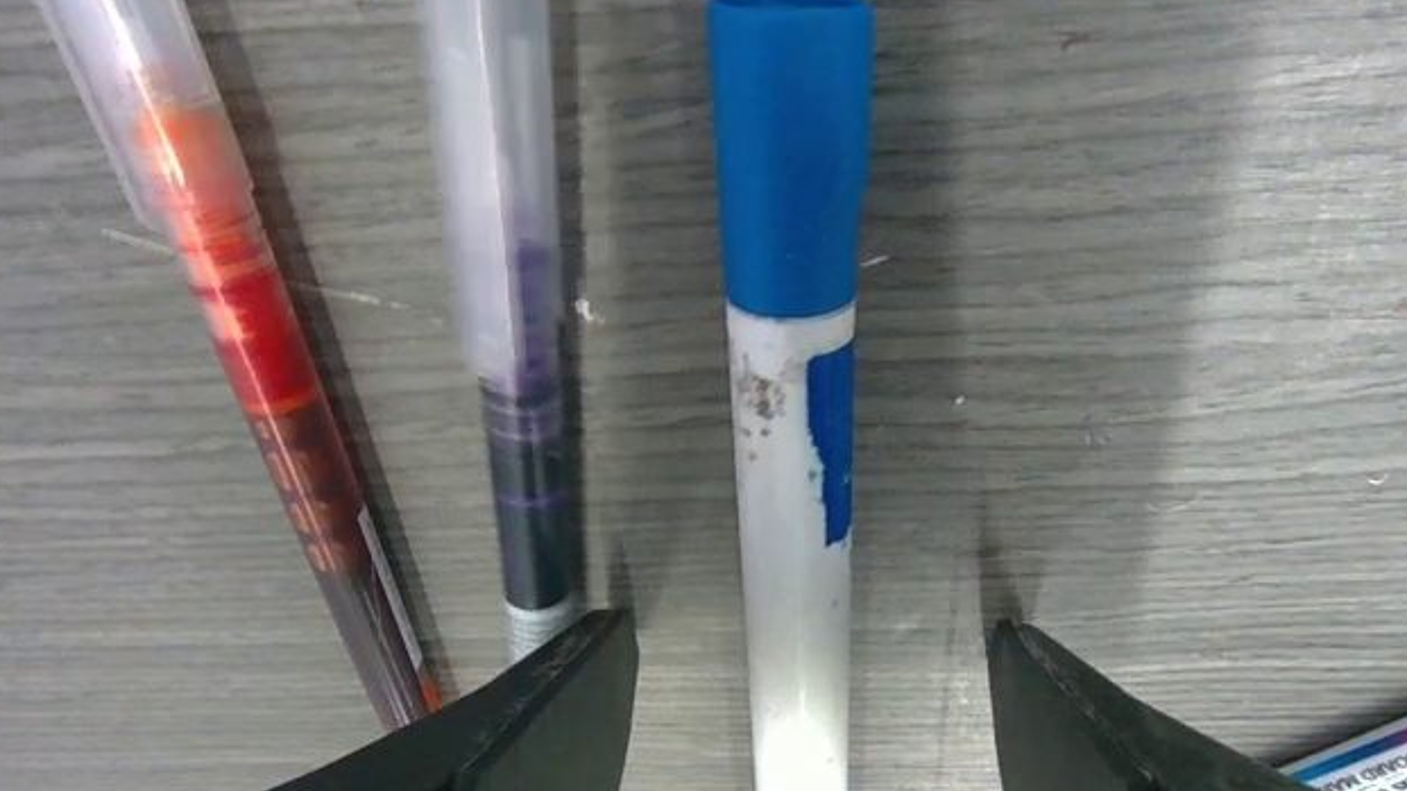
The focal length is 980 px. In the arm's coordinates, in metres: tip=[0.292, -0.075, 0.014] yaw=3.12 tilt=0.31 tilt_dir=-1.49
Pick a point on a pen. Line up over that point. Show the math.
Pen: at (125, 82)
Spot straight below the gripper: (805, 642)
Gap right in the image ≈ -0.068 m
Gap up in the image ≈ 0.080 m
Image right, in the arm's axes = (cos(yaw), sin(yaw)) = (cos(3.12), sin(3.12)) = (-1.000, 0.022)
Image up, in the arm's axes = (-sin(yaw), cos(yaw)) = (-0.022, -1.000)
Move = gap right × image right + gap up × image up = -0.068 × (-1.000, 0.022) + 0.080 × (-0.022, -1.000) = (0.066, -0.081) m
New position = tip + move = (0.292, -0.075) + (0.066, -0.081) = (0.358, -0.156) m
Length of the move = √(0.066² + (-0.081)²) = 0.104 m
Already lined up (within 0.02 m)? 0.104 ≥ 0.02, so no
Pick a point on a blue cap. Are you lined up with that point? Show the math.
Blue cap: at (791, 32)
Spot straight below the gripper: (805, 642)
Gap right in the image ≈ 0.000 m
Gap up in the image ≈ 0.085 m
Image right, in the arm's axes = (cos(yaw), sin(yaw)) = (cos(3.12), sin(3.12)) = (-1.000, 0.022)
Image up, in the arm's axes = (-sin(yaw), cos(yaw)) = (-0.022, -1.000)
Move = gap right × image right + gap up × image up = 0.000 × (-1.000, 0.022) + 0.085 × (-0.022, -1.000) = (-0.002, -0.085) m
New position = tip + move = (0.292, -0.075) + (-0.002, -0.085) = (0.290, -0.160) m
Length of the move = √((-0.002)² + (-0.085)²) = 0.085 m
Lined up (within 0.02 m)? 0.085 ≥ 0.02, so no
